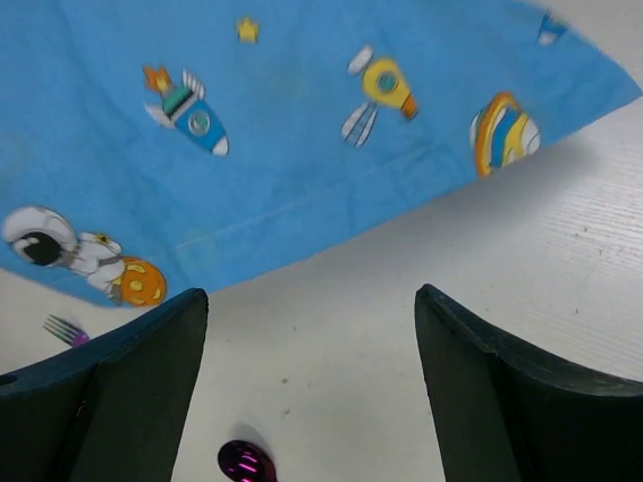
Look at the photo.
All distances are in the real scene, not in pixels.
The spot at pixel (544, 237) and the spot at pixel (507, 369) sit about 278 mm from each other.
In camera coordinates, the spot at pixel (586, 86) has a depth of 261 mm.
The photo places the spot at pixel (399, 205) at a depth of 265 mm.
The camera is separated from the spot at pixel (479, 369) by 88 mm.
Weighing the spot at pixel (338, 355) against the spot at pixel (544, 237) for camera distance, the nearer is the spot at pixel (544, 237).
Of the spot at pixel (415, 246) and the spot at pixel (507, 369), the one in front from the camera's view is the spot at pixel (507, 369).
